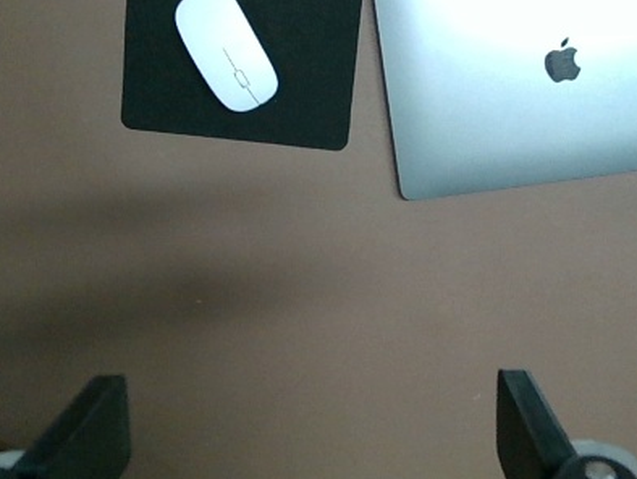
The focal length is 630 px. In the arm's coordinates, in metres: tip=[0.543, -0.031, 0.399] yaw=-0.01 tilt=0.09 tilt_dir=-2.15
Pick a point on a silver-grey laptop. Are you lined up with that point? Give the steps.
Silver-grey laptop: at (561, 63)
Spot straight below the gripper: (365, 147)
Error right in the picture ~ 0.171 m
Error up in the picture ~ 0.070 m
Picture right, in the arm's axes = (cos(yaw), sin(yaw)) = (cos(-0.01), sin(-0.01)) = (1.000, -0.010)
Picture up, in the arm's axes = (-sin(yaw), cos(yaw)) = (0.010, 1.000)
Move = error right * picture right + error up * picture up = 0.171 * (1.000, -0.010) + 0.070 * (0.010, 1.000) = (0.172, 0.068) m
Goal = tip + move = (0.543, -0.031) + (0.172, 0.068) = (0.715, 0.037) m
Length of the move = sqrt(0.172**2 + 0.068**2) = 0.185 m
Lined up (within 0.02 m)? 0.185 >= 0.02, so no
